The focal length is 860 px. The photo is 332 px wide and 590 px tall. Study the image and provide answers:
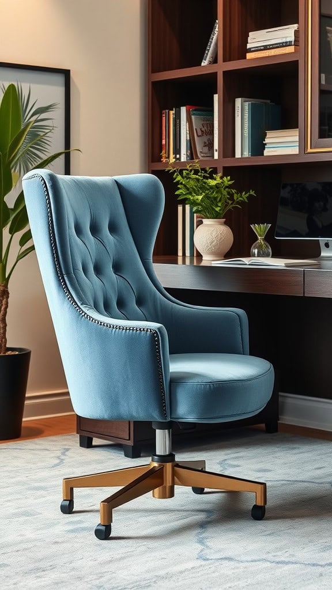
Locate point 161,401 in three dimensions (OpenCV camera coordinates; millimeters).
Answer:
(-11, 275, 2225)

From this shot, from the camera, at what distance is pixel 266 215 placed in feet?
13.2

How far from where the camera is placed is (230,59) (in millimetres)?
3807

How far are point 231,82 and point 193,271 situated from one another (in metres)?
1.05

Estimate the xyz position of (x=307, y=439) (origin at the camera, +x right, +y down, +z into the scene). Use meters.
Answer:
(0.57, 0.59, 3.51)

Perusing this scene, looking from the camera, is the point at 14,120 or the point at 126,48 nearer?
the point at 14,120

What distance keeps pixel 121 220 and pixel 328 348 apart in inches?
56.0

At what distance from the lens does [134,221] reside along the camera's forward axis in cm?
284

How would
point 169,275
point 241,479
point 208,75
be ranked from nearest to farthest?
point 241,479
point 169,275
point 208,75

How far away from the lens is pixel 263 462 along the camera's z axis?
3.09m

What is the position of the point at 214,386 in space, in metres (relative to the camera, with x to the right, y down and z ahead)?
(0.12, 0.24, 2.22)

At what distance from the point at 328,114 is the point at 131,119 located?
1.15m

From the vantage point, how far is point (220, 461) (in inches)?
122

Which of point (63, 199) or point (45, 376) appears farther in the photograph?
point (45, 376)

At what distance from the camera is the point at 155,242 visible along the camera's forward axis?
13.9 ft

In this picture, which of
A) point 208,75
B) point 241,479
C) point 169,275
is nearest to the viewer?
point 241,479

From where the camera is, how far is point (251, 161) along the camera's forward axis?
3705 millimetres

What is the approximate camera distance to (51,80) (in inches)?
153

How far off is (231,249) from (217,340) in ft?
4.14

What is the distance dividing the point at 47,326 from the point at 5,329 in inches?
16.9

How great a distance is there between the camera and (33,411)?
386cm

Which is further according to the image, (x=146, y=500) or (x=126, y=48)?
(x=126, y=48)

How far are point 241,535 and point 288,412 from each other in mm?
1715
